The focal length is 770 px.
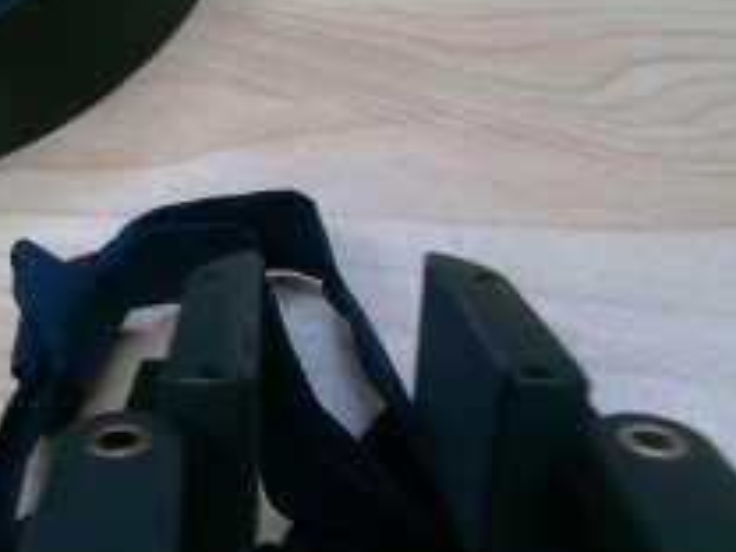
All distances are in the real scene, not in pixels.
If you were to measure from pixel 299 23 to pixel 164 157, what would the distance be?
44 mm

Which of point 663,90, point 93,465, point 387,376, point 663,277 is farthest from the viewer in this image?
point 663,90

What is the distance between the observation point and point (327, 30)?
0.166m

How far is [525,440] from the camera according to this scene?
7.5 cm

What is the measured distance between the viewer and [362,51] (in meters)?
0.162

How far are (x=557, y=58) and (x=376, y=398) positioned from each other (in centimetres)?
8.6

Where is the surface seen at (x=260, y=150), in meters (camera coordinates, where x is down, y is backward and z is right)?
(-0.025, -0.150, -0.021)

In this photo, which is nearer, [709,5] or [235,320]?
[235,320]

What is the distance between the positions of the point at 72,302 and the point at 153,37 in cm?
7.6

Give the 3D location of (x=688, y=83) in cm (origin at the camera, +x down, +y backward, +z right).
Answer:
(-3.6, -15.2, 5.9)

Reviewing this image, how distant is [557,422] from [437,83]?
0.096 meters

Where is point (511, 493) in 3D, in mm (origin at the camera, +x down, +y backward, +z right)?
(21, -77, 14)

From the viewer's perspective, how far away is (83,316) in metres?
0.111

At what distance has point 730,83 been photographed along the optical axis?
0.151 meters

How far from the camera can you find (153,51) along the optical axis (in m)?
0.165

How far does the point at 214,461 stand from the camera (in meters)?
0.071

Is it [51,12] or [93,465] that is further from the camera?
[51,12]

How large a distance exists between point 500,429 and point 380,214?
0.071 metres

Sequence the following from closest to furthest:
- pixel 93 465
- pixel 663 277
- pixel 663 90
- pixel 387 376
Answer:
pixel 93 465 → pixel 387 376 → pixel 663 277 → pixel 663 90

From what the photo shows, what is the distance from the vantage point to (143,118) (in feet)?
0.513

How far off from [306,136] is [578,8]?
62 millimetres

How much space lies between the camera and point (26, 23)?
13.5 cm

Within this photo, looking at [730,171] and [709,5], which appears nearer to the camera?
[730,171]
